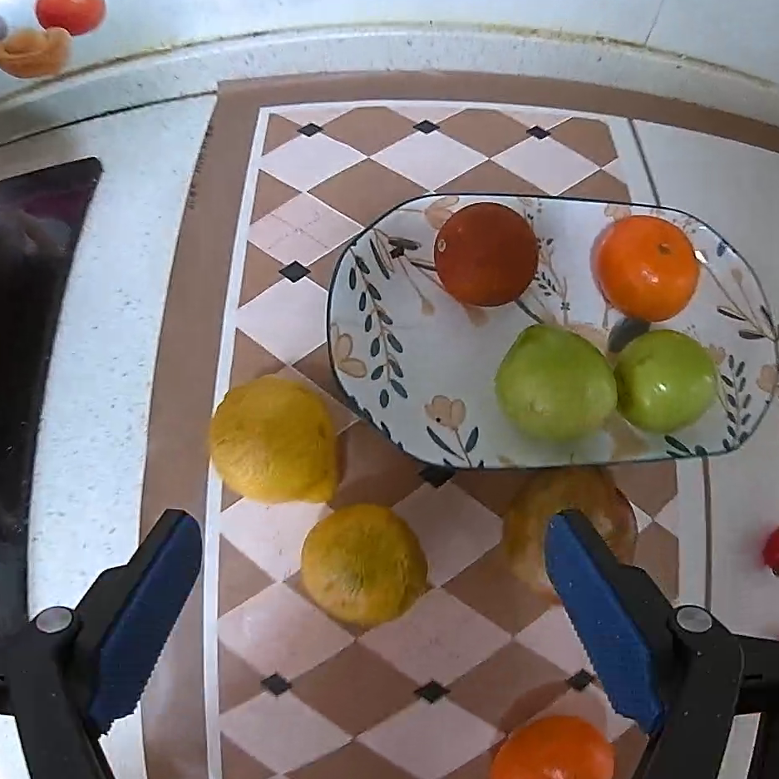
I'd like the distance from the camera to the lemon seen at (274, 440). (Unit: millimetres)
~220 mm

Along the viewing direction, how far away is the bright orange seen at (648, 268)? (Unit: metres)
~0.241 m

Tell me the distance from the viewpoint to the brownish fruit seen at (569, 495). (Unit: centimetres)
~21.0 cm

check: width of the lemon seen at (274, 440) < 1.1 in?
no

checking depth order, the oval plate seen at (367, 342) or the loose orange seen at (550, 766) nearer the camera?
the loose orange

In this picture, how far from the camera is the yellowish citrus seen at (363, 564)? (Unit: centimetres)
~20.6 cm

